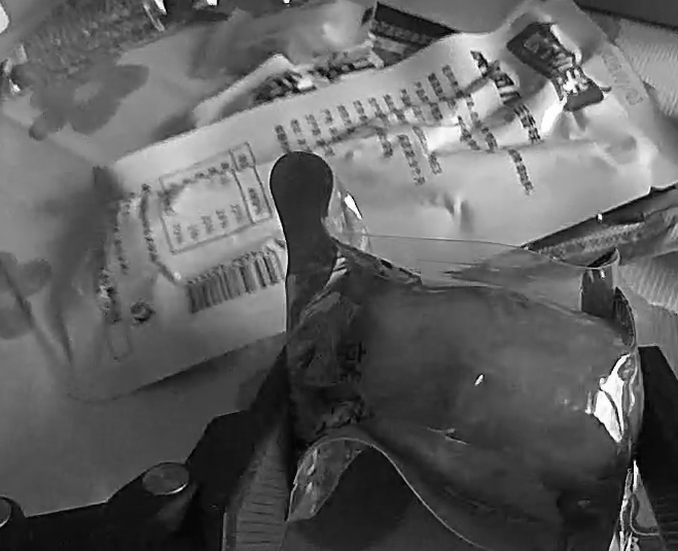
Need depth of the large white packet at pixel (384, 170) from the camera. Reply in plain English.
The camera is 144 millimetres from the large white packet at pixel (384, 170).

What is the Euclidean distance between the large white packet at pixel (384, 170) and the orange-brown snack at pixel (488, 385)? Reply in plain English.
Straight line: 73 millimetres.

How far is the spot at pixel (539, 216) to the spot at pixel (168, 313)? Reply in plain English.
90 millimetres

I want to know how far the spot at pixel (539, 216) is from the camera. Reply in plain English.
Estimated at 140 millimetres.

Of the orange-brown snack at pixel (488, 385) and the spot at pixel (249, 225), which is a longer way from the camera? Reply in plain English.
I'd go with the spot at pixel (249, 225).

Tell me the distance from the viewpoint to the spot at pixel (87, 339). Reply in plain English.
Looks like 155 millimetres.

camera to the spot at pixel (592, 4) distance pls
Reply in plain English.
Roughly 207 millimetres.

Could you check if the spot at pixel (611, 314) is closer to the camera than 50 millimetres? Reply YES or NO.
NO

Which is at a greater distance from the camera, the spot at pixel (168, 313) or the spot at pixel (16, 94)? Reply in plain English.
The spot at pixel (16, 94) is further away.

